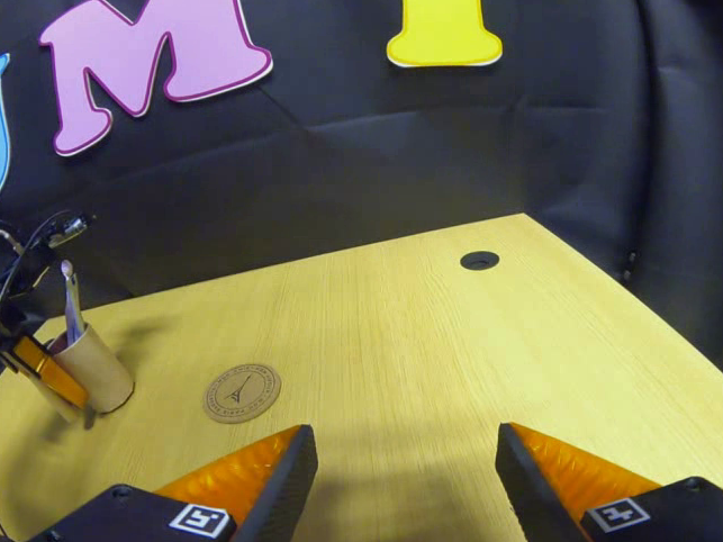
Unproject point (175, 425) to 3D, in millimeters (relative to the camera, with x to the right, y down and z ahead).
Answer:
(-194, 175, 303)

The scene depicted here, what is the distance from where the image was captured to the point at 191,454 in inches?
10.45

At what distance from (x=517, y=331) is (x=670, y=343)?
16.2cm

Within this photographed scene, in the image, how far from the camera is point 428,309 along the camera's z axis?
40.3 cm

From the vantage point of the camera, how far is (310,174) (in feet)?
1.668

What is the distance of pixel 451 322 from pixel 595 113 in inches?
17.42

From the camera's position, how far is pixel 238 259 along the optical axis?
59.9 centimetres

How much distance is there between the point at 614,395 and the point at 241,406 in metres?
0.337

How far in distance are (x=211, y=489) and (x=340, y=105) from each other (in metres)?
0.484

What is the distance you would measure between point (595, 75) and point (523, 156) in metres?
0.205

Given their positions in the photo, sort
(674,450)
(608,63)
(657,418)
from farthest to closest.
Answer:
(608,63), (657,418), (674,450)

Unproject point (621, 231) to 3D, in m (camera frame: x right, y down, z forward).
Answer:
(0.440, -0.080, 0.500)

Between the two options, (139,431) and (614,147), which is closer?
(139,431)

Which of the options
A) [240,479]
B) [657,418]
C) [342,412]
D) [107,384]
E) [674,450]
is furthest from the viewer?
[107,384]

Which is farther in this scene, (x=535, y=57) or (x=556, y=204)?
(x=556, y=204)

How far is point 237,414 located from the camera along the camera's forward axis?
308 millimetres

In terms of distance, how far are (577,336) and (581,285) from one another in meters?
0.101

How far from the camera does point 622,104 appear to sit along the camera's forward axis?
0.404 metres

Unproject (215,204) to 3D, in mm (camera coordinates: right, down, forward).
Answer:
(-227, -116, 520)

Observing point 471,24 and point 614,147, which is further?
point 614,147

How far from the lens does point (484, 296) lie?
40.0 cm

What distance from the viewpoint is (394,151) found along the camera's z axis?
1.623 feet

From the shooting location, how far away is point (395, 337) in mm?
371
